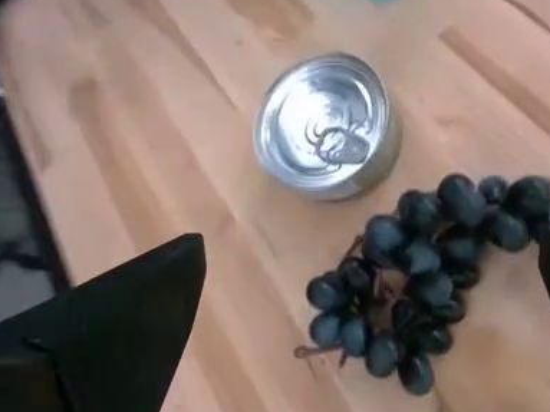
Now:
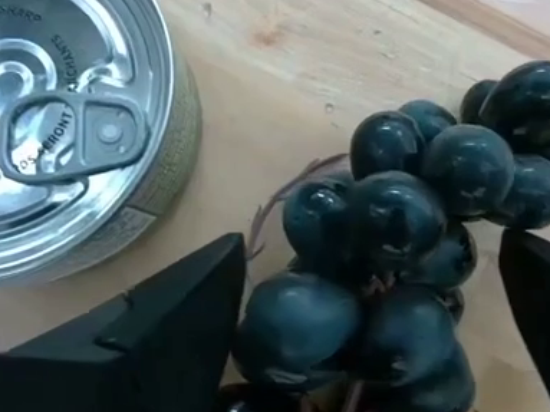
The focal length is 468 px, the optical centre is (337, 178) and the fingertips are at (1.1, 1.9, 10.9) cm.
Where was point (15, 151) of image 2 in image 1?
[322, 146]
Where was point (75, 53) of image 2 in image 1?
[354, 114]
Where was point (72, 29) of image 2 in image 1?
[356, 103]
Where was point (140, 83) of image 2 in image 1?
[372, 133]
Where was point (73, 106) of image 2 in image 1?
[345, 136]
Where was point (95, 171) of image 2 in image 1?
[345, 162]
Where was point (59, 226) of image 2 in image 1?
[327, 178]
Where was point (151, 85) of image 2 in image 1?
[375, 135]
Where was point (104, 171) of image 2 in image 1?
[347, 163]
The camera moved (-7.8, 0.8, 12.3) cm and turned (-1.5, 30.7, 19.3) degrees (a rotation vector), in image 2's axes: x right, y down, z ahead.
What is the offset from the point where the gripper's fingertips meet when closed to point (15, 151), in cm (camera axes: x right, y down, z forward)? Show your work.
Same point in image 1: (322, 146)
Lens distortion: small
With the camera's turn undone = (322, 146) rotated by (1.5, -30.7, -19.3) degrees = (29, 183)
Parallax in y = 183 - 151 = 32 px
Pixels from centre = 183 - 178 = 5 px
Depth = (focal length * move down - pixels from centre * move ahead) / parallax = (468 * 0.8 - 5 * 12.3) / 32 = (374.4 - 61.5) / 32 = 312.9 / 32 = 9.8 cm
Right of the camera = (x - centre x) * depth / focal length = (15 - 337) * 9.8 / 468 = -6.7 cm
Down from the camera = (y - centre y) * depth / focal length = (151 - 178) * 9.8 / 468 = -0.6 cm
From the fingertips = (right, down, depth) - fingertips = (-6.7, -0.6, 9.8) - (1.1, 1.9, 10.9) = (-7.8, -2.5, -1.1) cm
Between the fingers? no
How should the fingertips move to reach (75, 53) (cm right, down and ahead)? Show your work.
Same point in image 1: (354, 114)
Lens distortion: small
With the camera's turn undone = (354, 114) rotated by (1.5, -30.7, -19.3) degrees = (56, 136)
Parallax in y = 136 - 53 = 83 px
Pixels from centre = 136 - 178 = -42 px
Depth = (focal length * move down - pixels from centre * move ahead) / parallax = (468 * 0.8 - (-42) * 12.3) / 83 = (374.4 - (-516.6)) / 83 = 891 / 83 = 10.7 cm
Right of the camera = (x - centre x) * depth / focal length = (75 - 337) * 10.7 / 468 = -6.0 cm
Down from the camera = (y - centre y) * depth / focal length = (53 - 178) * 10.7 / 468 = -2.9 cm
From the fingertips = (right, down, depth) - fingertips = (-6.0, -2.9, 10.7) - (1.1, 1.9, 10.9) = (-7.1, -4.8, -0.2) cm
Between the fingers? no
